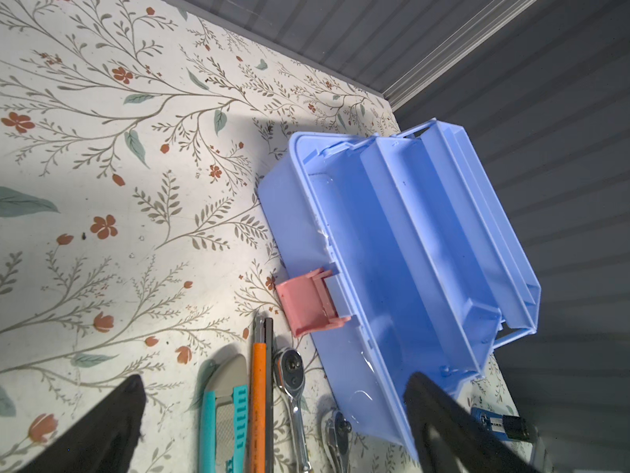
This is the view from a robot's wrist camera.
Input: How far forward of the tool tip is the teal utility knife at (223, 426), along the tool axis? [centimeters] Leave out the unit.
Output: 4.4
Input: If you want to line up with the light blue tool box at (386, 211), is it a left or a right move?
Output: right
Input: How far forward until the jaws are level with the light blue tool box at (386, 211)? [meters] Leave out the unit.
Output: 0.188
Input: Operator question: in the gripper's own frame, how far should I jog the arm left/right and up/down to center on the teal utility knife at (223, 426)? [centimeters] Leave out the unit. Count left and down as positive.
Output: (3.3, 9.6)
